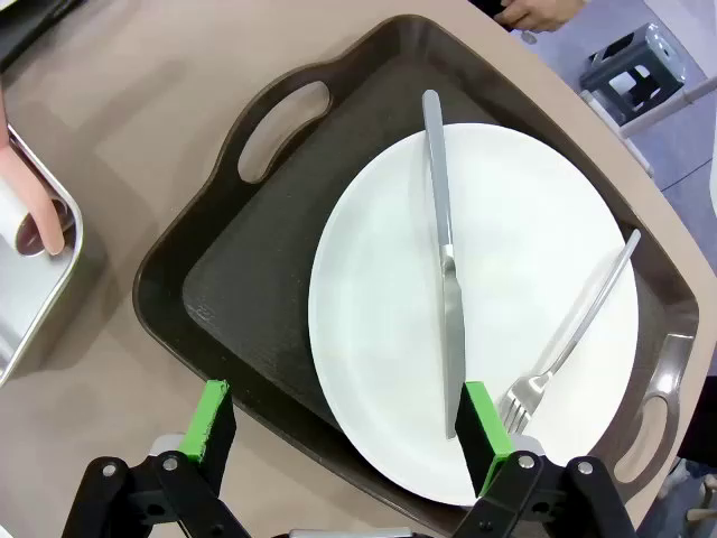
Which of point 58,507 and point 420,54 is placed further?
point 420,54

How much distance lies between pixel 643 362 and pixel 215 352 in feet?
1.100

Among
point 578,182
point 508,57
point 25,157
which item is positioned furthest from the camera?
point 508,57

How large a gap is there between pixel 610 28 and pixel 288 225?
2.099 meters

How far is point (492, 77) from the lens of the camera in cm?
26.6

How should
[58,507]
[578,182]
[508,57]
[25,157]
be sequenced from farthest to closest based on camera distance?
[508,57] > [578,182] > [58,507] > [25,157]

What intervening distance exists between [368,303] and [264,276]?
0.206ft

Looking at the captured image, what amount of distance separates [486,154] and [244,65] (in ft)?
0.585

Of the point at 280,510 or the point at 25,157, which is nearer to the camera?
the point at 25,157

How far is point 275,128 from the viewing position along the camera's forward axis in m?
0.249

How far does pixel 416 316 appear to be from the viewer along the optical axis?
238 mm

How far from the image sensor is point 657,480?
0.284 m

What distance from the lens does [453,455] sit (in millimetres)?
226

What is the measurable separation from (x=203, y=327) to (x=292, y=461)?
96 millimetres

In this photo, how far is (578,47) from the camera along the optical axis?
4.453 ft

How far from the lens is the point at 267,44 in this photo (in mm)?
256

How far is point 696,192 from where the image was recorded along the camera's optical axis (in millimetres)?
1433

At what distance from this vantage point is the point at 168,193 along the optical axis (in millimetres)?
231

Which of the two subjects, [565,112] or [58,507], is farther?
[565,112]

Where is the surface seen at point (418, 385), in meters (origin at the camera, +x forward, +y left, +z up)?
(0.233, -0.035, -0.064)

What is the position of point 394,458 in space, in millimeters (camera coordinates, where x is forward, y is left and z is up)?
(216, -20, -105)

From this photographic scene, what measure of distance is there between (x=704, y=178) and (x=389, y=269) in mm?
2162

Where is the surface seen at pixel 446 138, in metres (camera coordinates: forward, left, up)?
(0.250, -0.056, 0.089)
